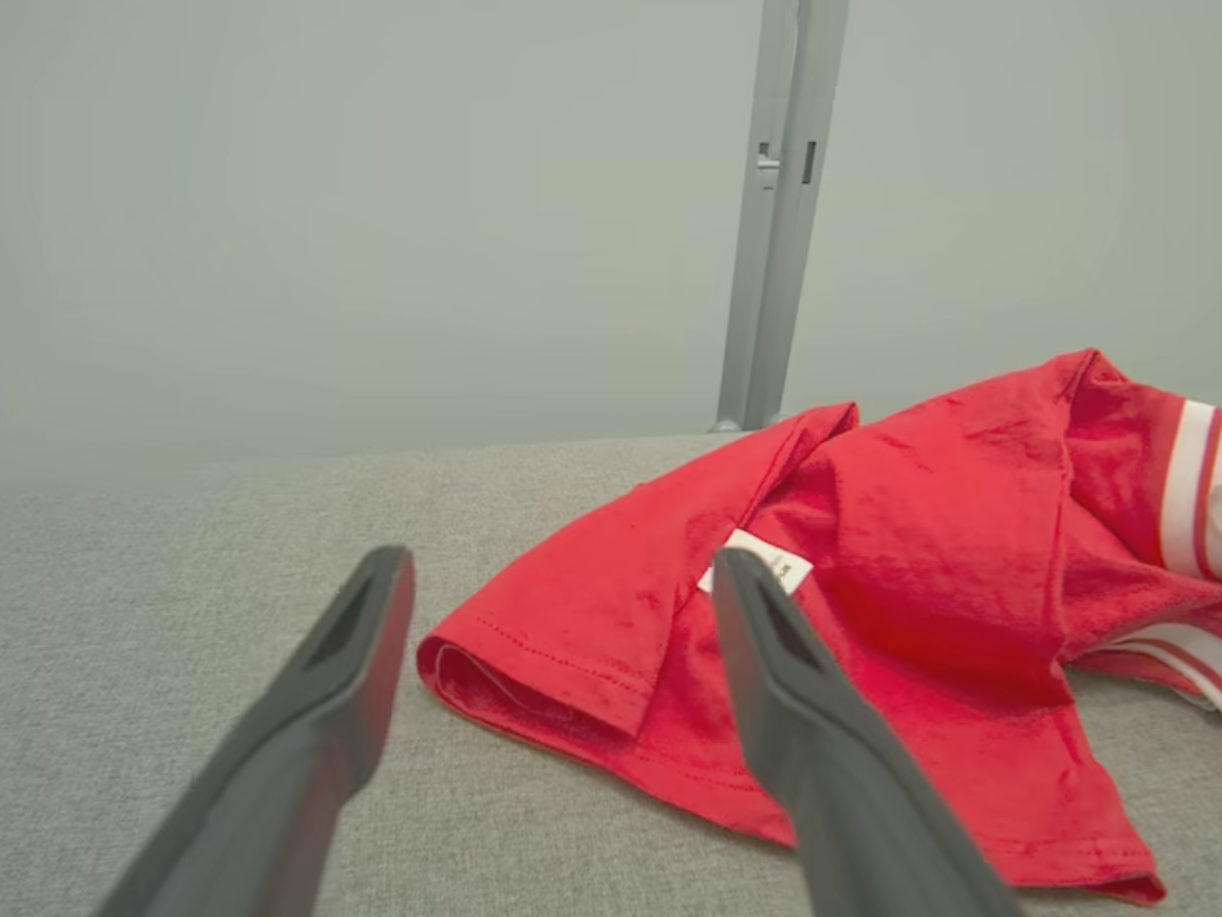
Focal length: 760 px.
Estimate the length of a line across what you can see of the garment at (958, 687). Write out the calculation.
Real size ≈ 16.2 cm
Edges: (878, 423), (1017, 883)
Size in pixels = √((1017 − 878)² + (883 − 423)²) = 481 px
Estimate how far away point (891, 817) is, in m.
0.069
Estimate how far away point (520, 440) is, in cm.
76.6
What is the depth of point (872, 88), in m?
0.644
